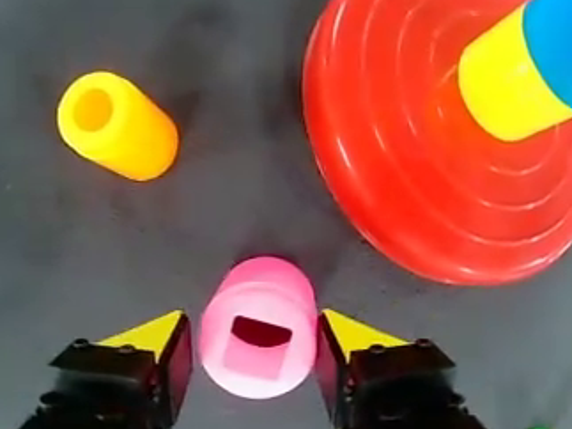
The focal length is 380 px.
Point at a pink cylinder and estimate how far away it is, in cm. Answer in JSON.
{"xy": [257, 339], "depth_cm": 9.6}
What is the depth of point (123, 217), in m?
0.152
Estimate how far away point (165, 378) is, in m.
0.075
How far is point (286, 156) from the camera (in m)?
0.155
